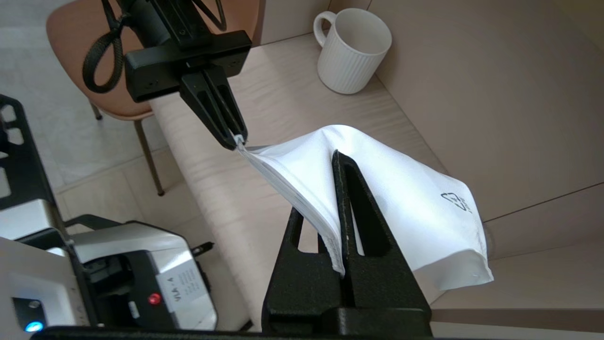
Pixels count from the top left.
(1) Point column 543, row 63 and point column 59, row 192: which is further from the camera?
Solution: Point column 59, row 192.
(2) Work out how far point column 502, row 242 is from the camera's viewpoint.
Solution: 40.7 centimetres.
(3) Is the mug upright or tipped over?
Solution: The mug is standing upright.
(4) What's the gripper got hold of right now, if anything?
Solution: It's gripping a piece of white fabric-like material.
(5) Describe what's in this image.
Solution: Two black robot grippers hold a white cloth-like item with a small dark print over a light wood surface, with a white mug, a brown chair and another piece of robotic equipment nearby.
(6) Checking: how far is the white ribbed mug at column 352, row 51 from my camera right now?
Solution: 43.0 centimetres.
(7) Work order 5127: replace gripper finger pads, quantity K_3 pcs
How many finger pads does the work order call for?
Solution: K_3 pcs
